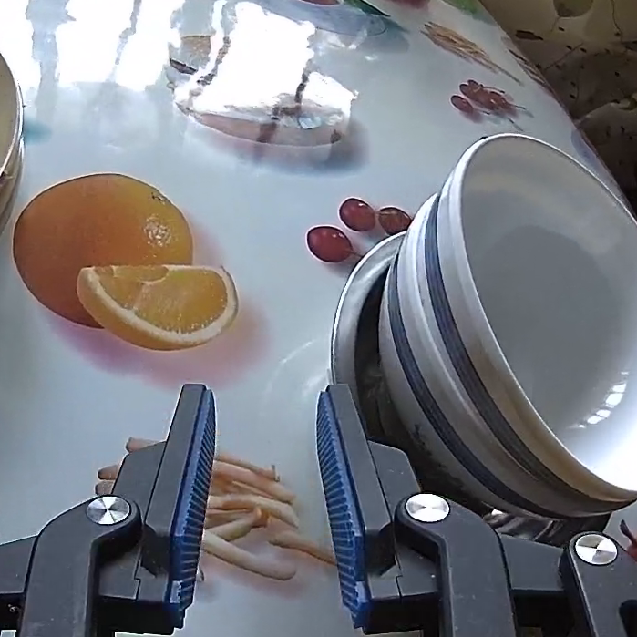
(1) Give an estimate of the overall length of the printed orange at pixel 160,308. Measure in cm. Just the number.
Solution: 5.2
